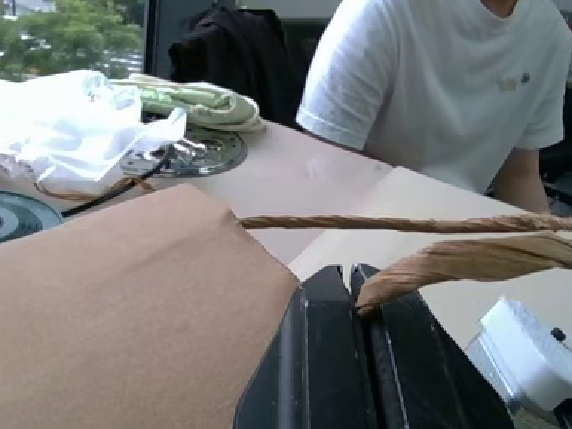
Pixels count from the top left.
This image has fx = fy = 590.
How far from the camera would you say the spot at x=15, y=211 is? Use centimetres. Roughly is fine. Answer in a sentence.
The camera sees the spot at x=15, y=211 at a depth of 45 centimetres.

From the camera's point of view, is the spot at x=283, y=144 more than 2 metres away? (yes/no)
No

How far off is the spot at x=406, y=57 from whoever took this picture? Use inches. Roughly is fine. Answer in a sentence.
From the lens, the spot at x=406, y=57 is about 33 inches away.

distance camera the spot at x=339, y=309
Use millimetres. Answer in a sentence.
The distance between the lens and the spot at x=339, y=309 is 75 millimetres.

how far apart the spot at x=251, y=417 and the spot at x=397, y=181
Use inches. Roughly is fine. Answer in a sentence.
Between the spot at x=251, y=417 and the spot at x=397, y=181, the distance is 28 inches.

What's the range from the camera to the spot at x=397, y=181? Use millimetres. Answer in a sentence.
The spot at x=397, y=181 appears at a camera distance of 765 millimetres.

